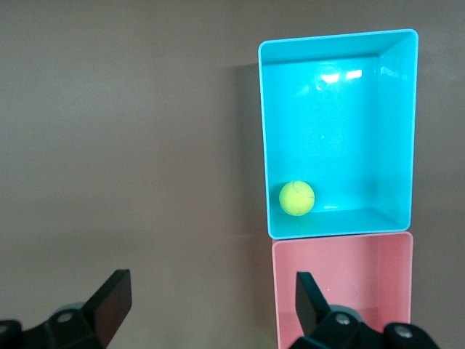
> How far away from the fingertips is the yellow-green tennis ball?
Roughly 36.9 cm.
